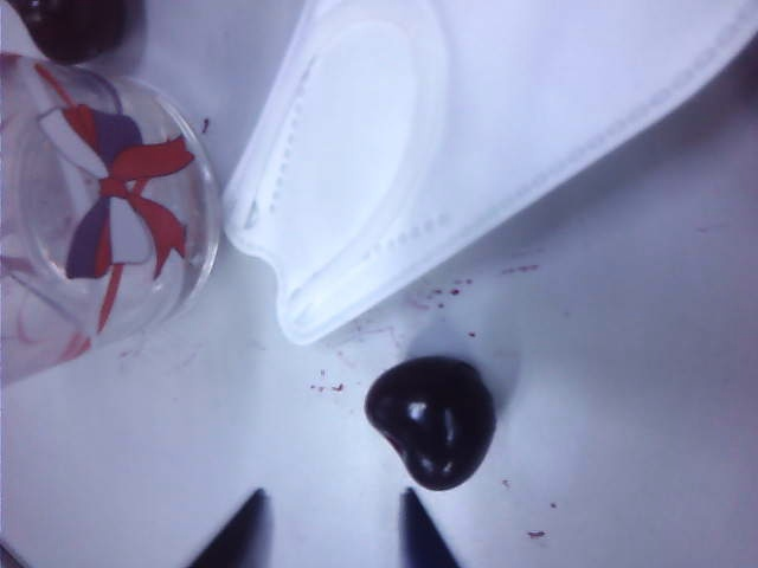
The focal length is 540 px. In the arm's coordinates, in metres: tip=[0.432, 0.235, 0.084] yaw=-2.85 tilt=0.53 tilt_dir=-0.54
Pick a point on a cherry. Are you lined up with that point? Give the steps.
Cherry: pixel (432, 419)
Spot straight below the gripper: (394, 428)
Error right in the picture ≈ 0.009 m
Error up in the picture ≈ 0.002 m
Picture right, in the arm's axes = (cos(yaw), sin(yaw)) = (cos(-2.85), sin(-2.85)) = (-0.958, -0.287)
Picture up, in the arm's axes = (-sin(yaw), cos(yaw)) = (0.287, -0.958)
Move = error right * picture right + error up * picture up = 0.009 * (-0.958, -0.287) + 0.002 * (0.287, -0.958) = (-0.008, -0.004) m
Goal = tip + move = (0.432, 0.235) + (-0.008, -0.004) = (0.424, 0.231) m
Distance to move = sqrt((-0.008)^2 + (-0.004)^2) = 0.009 m
Lined up (within 0.02 m)? 0.009 < 0.02, so yes
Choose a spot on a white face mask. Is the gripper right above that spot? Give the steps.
White face mask: pixel (474, 131)
Spot straight below the gripper: (394, 428)
Error right in the picture ≈ 0.017 m
Error up in the picture ≈ 0.064 m
Picture right, in the arm's axes = (cos(yaw), sin(yaw)) = (cos(-2.85), sin(-2.85)) = (-0.958, -0.287)
Picture up, in the arm's axes = (-sin(yaw), cos(yaw)) = (0.287, -0.958)
Move = error right * picture right + error up * picture up = 0.017 * (-0.958, -0.287) + 0.064 * (0.287, -0.958) = (0.002, -0.066) m
Goal = tip + move = (0.432, 0.235) + (0.002, -0.066) = (0.434, 0.169) m
Distance to move = sqrt(0.002^2 + (-0.066)^2) = 0.066 m
Lined up (within 0.02 m)? 0.066 >= 0.02, so no
